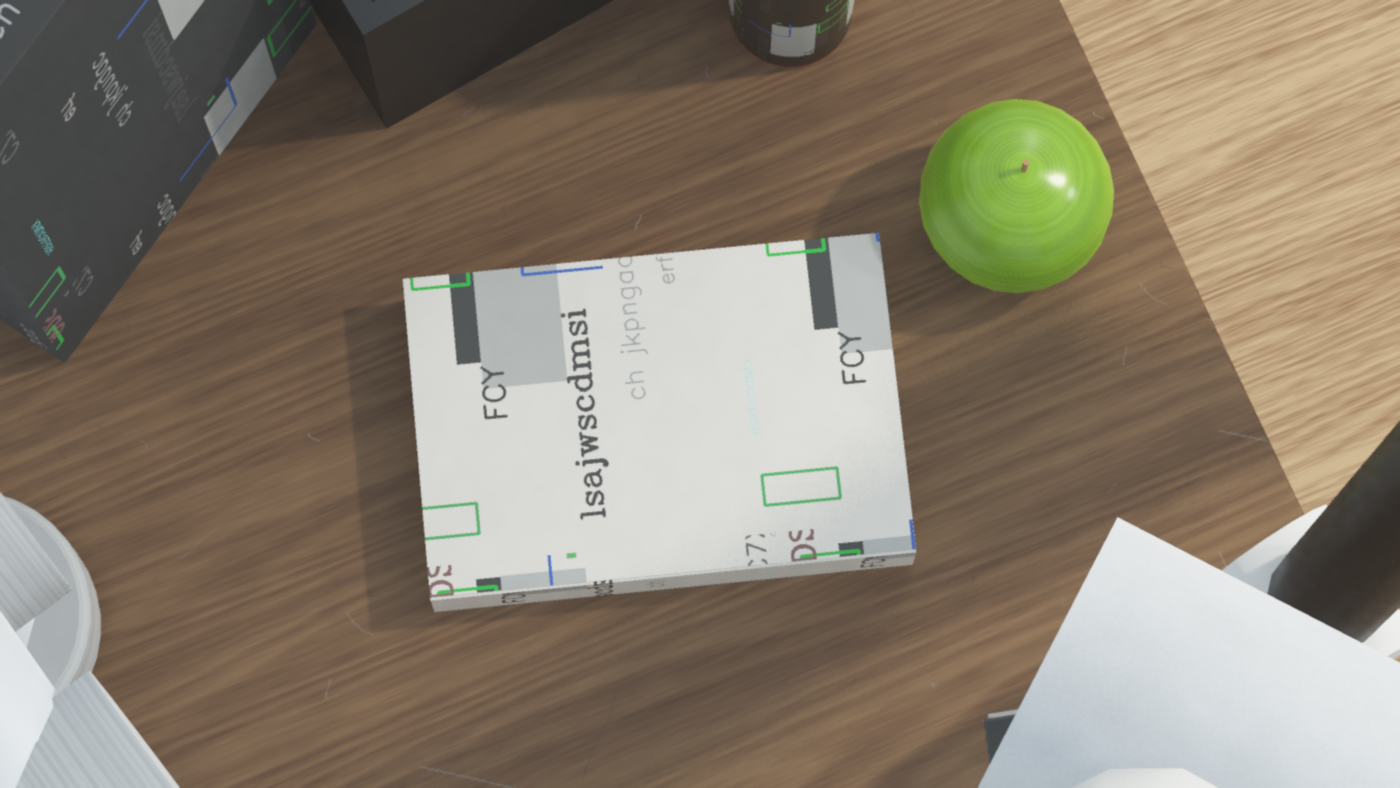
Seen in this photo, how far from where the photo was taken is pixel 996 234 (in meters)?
1.547

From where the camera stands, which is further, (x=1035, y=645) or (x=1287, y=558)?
(x=1035, y=645)

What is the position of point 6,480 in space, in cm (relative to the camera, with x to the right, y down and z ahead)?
(-28.9, 3.6, 158.8)

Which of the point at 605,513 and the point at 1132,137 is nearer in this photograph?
the point at 605,513

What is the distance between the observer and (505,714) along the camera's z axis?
1.565 metres

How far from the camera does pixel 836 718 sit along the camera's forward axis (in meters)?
1.565

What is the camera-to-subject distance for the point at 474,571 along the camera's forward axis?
1.553 m

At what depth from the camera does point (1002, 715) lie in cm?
115.2

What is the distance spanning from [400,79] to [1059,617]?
35.2cm

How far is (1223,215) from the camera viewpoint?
260.0 centimetres

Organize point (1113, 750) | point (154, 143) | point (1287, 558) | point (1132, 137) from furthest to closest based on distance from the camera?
point (1132, 137) → point (154, 143) → point (1287, 558) → point (1113, 750)

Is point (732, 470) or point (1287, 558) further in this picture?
point (732, 470)

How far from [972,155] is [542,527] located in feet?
0.760

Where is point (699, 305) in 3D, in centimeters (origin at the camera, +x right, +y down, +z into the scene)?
(0.0, -3.7, 158.0)

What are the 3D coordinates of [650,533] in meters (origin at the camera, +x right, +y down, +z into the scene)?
(-0.020, 0.057, 1.557)

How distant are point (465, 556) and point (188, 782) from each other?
146 millimetres

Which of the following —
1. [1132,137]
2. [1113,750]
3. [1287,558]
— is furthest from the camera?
[1132,137]

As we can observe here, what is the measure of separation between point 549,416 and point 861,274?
0.468 ft

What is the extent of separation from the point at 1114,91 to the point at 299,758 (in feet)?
3.958

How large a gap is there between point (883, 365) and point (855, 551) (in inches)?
3.12

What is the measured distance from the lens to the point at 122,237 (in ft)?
5.145

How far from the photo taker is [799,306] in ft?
5.184

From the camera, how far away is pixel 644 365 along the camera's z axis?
61.96 inches
